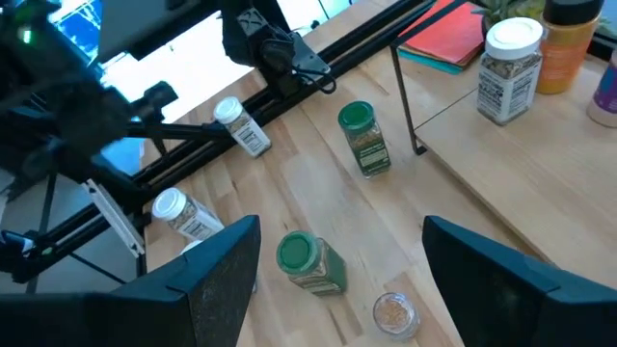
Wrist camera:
1. Along the viewing direction, how far away is pixel (x=121, y=236)? [mm]
527 millimeters.
2. How do pixel (x=335, y=218) and pixel (x=519, y=64) compare, which is closer to the camera?
Pixel (x=519, y=64).
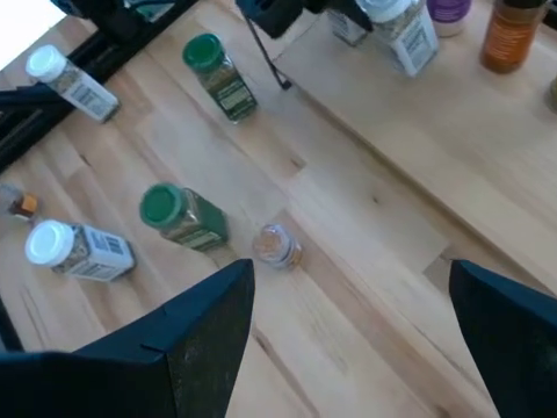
3. Along the viewing direction, how far away is pixel (x=111, y=340)? [mm]
65 millimeters.
4. How do pixel (x=405, y=400) and pixel (x=200, y=192) compare, which is closer to the camera?
Pixel (x=405, y=400).
